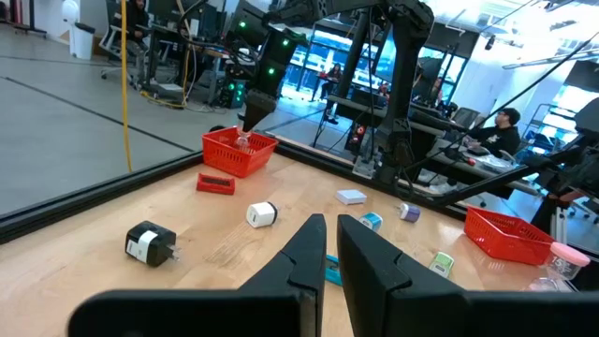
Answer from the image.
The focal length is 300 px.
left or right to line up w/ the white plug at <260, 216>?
left
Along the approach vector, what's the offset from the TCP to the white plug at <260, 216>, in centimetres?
29
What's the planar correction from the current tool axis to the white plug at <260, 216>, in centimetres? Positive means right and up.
-7, -15
